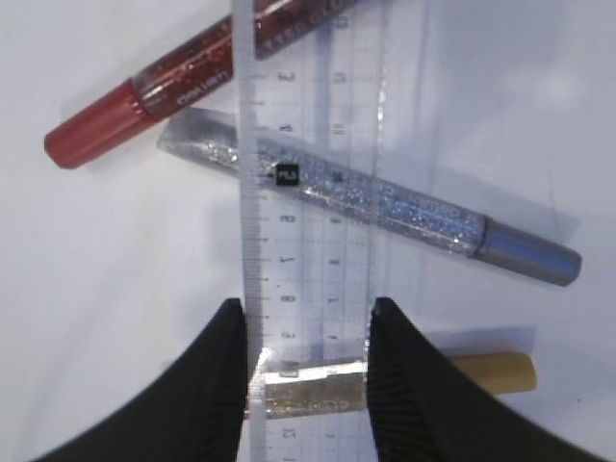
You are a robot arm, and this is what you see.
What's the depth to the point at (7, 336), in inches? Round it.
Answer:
7 in
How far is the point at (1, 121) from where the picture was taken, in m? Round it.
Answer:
0.15 m
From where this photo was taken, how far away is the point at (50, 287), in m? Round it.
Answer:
0.16 m
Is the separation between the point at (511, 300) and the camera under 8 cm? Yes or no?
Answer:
No
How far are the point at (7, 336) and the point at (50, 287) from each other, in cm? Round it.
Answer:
3 cm
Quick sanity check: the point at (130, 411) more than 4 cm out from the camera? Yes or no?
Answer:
Yes
